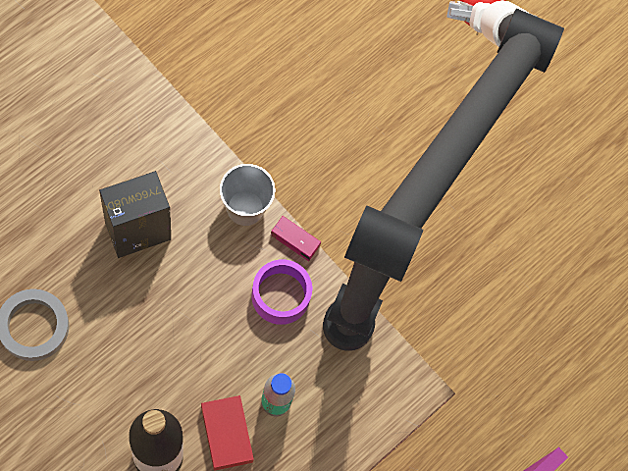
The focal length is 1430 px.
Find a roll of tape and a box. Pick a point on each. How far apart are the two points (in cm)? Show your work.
Roll of tape: pixel (48, 345), depth ~ 221.8 cm
Box: pixel (295, 238), depth ~ 230.3 cm
Difference in the image plane ~ 41.6 cm
Depth difference = 230.3 - 221.8 = 8.5 cm
Distance = sqrt(difference in the image plane**2 + depth difference**2) = sqrt(41.6**2 + 8.5**2) = 42.5 cm
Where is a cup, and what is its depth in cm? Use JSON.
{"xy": [246, 193], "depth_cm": 234.2}
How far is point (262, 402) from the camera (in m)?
2.217
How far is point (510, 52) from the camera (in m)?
1.785
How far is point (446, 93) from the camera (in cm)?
336.3
